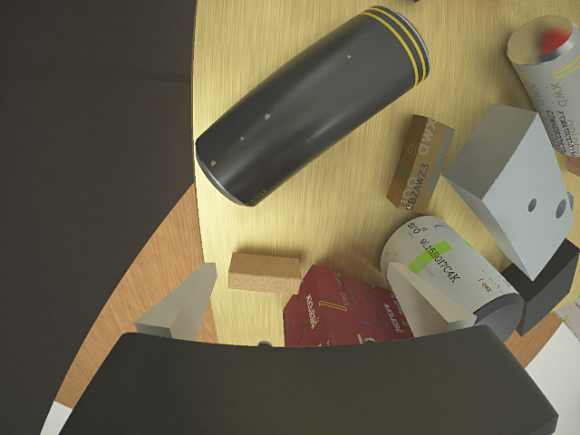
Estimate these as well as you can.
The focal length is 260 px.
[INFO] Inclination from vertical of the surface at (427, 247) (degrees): 0 deg
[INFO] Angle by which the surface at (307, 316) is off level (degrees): 90 deg
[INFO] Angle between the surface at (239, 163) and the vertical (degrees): 86 deg
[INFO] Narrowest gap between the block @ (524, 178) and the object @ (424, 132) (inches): 0.7 inches
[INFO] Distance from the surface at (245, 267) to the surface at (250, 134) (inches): 4.2 inches
